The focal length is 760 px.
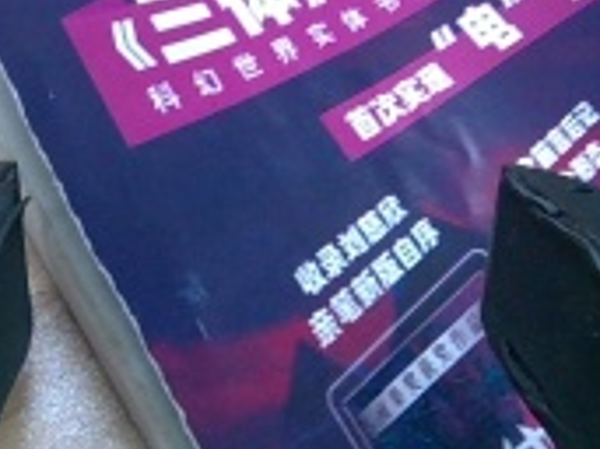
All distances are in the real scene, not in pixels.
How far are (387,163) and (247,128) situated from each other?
2.5 cm

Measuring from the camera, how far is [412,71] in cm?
14.5

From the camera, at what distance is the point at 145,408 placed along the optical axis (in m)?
0.102

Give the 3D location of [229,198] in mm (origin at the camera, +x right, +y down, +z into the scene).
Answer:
(-11, -4, 114)

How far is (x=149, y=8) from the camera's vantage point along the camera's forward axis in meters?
0.125

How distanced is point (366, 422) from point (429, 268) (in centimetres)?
2.9

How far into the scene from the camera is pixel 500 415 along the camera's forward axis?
11.4cm

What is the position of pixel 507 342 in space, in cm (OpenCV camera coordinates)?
(2.8, 1.6, 11.0)

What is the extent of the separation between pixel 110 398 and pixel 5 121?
0.143 ft

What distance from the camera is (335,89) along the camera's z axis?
0.444ft

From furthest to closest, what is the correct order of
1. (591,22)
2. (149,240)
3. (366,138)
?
(591,22), (366,138), (149,240)

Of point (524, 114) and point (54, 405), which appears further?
point (524, 114)

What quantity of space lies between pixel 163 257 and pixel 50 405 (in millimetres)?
27

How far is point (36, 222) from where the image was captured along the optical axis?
4.35 inches

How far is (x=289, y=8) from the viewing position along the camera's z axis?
141 millimetres

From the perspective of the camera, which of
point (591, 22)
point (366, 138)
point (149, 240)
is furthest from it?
point (591, 22)

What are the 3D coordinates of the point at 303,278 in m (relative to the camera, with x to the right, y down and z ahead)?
(0.000, 0.008, 0.113)

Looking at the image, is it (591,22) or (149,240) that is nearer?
(149,240)

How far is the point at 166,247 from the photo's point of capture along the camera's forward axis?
0.341 feet

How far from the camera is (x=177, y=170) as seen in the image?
0.365 ft

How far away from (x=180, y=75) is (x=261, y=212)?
0.026 m

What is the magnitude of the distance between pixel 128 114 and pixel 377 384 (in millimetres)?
53

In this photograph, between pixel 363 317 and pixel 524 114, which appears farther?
pixel 524 114
